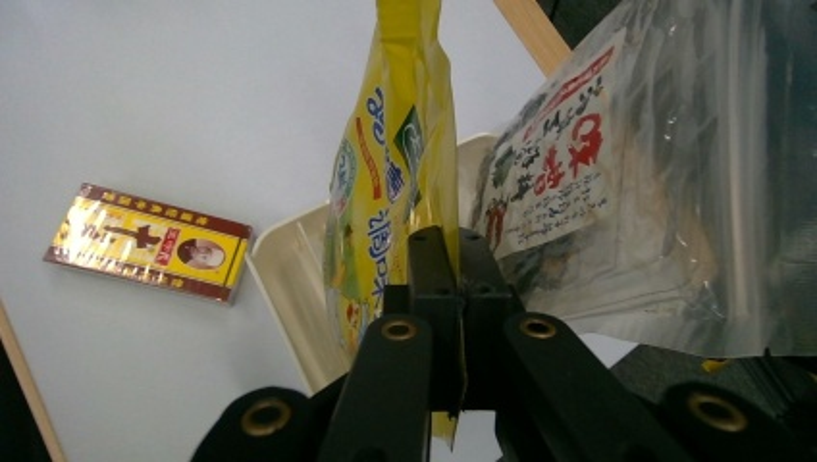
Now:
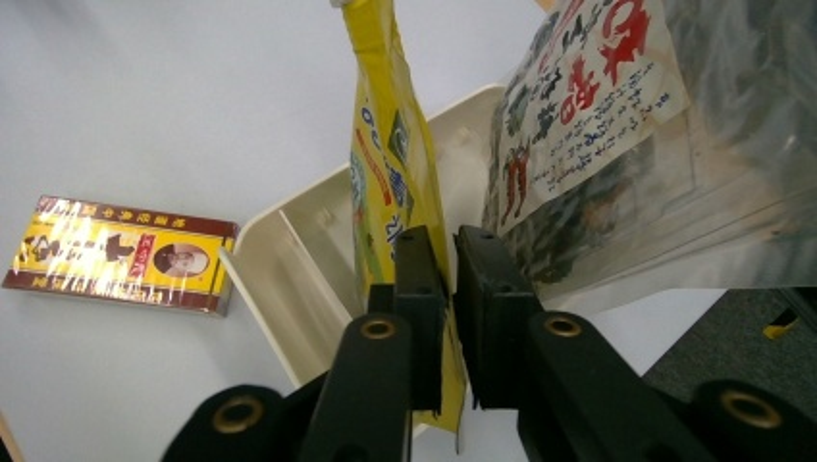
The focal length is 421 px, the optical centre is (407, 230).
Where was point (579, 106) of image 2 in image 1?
[548, 185]
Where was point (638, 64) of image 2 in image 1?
[591, 169]
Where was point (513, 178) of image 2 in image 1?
[492, 223]
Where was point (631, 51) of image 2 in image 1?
[588, 157]
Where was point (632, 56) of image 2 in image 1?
[588, 162]
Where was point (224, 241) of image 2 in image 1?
[240, 241]
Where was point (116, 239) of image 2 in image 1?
[146, 229]
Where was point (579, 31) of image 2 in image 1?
[556, 123]
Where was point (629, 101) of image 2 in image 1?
[581, 194]
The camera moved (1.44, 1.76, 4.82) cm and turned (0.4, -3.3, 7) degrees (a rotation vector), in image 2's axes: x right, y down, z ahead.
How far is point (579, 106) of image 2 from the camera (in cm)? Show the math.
Match in image 1: (548, 185)
Lens distortion: small
With the camera's turn undone = (548, 185) rotated by (-0.4, 3.3, -7) degrees = (569, 168)
Parallax in y = 168 - 106 = 62 px
Pixels from centre = 168 - 230 = -62 px
Depth = (focal length · move down - pixels from centre · move ahead) / parallax = (421 · 1.76 - (-62) · 4.82) / 62 = (740.96 - (-298.84)) / 62 = 1039.8 / 62 = 16.8 cm
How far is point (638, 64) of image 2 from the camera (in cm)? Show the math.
Match in image 1: (591, 169)
Lens distortion: small
With the camera's turn undone = (591, 169) rotated by (-0.4, 3.3, -7) degrees = (611, 146)
Parallax in y = 146 - 64 = 82 px
Pixels from centre = 146 - 230 = -84 px
Depth = (focal length · move down - pixels from centre · move ahead) / parallax = (421 · 1.76 - (-84) · 4.82) / 82 = (740.96 - (-404.88)) / 82 = 1145.84 / 82 = 14.0 cm
